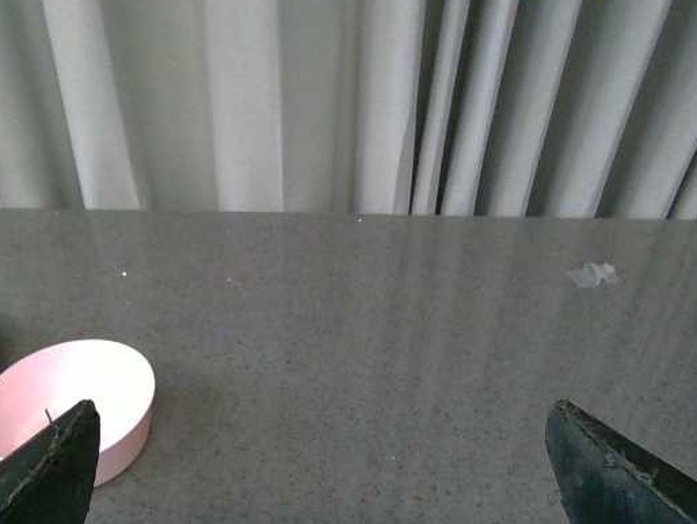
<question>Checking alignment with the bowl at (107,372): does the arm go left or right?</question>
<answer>left</answer>
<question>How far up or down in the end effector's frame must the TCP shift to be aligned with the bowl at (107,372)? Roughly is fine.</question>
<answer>199 millimeters down.</answer>
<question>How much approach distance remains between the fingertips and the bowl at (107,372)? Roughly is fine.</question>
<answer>Roughly 263 millimeters.</answer>
